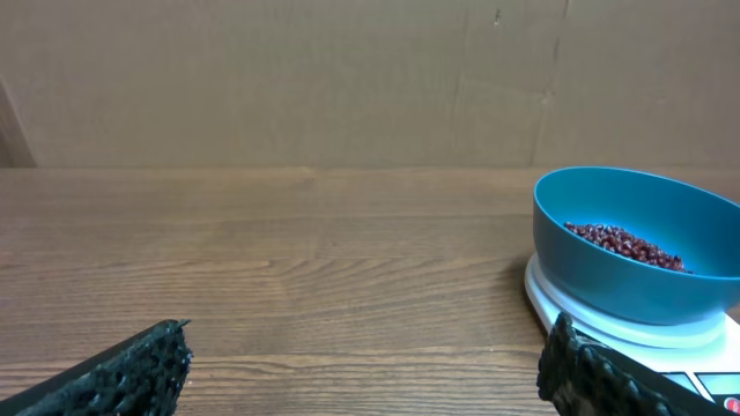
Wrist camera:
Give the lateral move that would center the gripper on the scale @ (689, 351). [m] 0.234 to the right
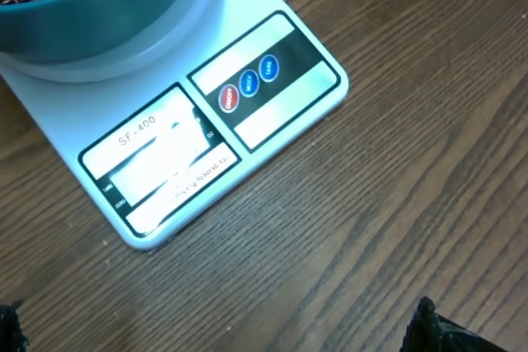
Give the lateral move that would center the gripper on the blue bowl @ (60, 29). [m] 0.063 to the left
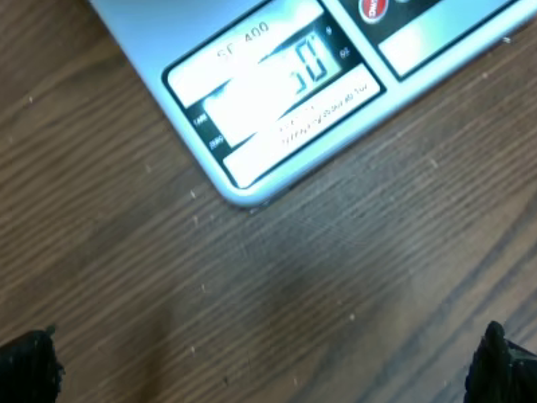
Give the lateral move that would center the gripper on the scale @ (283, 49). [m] 0.005 to the right
